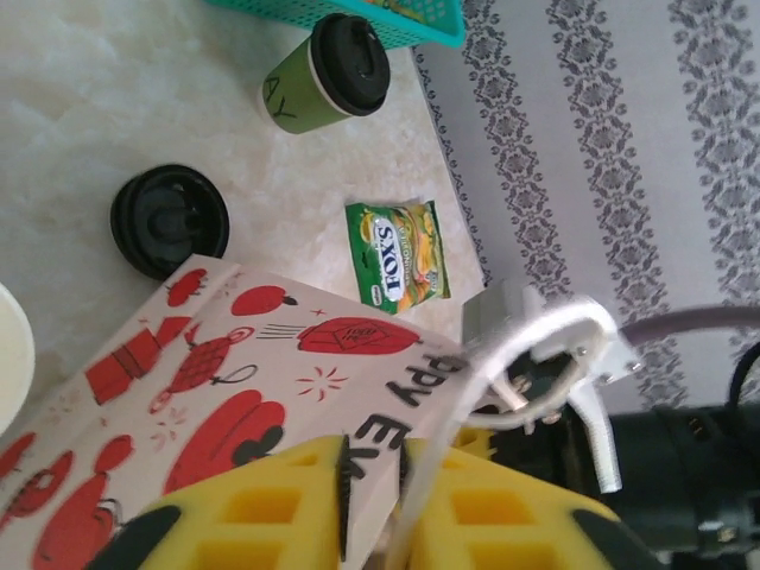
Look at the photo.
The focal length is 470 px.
A vertical line starts at the photo's centre and slides sideways. To cross the black lid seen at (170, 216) before reaching a side edge, which way should it slide, right or left?
[A] right [B] left
Answer: B
If one sentence says the black lid is not left of centre and another says the black lid is not right of centre, which sentence is correct, the second or the first?
[A] the first [B] the second
Answer: B
